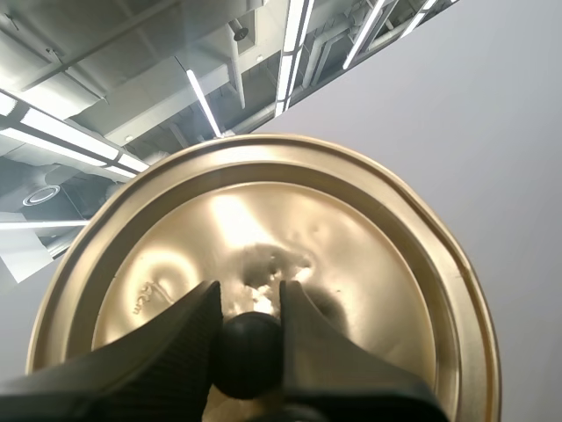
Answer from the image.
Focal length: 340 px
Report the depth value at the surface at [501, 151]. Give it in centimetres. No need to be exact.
About 37 cm from the camera.
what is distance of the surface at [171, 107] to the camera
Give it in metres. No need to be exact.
Around 2.56 m.
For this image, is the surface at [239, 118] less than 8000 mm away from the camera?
Yes
